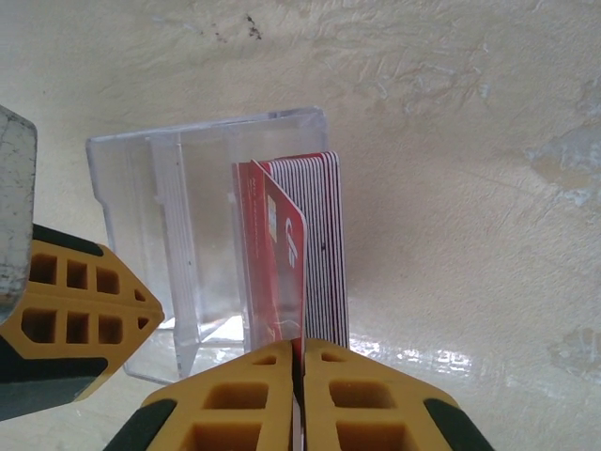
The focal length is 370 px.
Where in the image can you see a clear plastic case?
(168, 207)

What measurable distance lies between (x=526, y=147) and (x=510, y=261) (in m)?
0.05

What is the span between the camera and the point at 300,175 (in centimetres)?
9.2

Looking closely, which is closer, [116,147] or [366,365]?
[366,365]

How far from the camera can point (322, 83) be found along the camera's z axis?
0.534 ft

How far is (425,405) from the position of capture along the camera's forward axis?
6.2cm

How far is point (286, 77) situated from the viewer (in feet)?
0.55

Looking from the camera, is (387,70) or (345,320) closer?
(345,320)

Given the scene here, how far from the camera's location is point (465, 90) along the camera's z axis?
149 mm

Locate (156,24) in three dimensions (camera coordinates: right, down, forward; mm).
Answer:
(-68, -95, 177)

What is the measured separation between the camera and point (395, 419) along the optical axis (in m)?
0.06

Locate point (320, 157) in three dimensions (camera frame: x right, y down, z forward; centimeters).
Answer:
(0.6, -1.6, 9.2)

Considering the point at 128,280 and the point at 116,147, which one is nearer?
the point at 128,280

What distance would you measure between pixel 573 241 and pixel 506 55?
0.260 feet

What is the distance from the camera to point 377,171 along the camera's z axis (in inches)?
6.46

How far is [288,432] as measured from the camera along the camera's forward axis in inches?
2.20

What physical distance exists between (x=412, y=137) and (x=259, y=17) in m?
0.09

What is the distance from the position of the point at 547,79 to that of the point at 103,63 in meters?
0.20
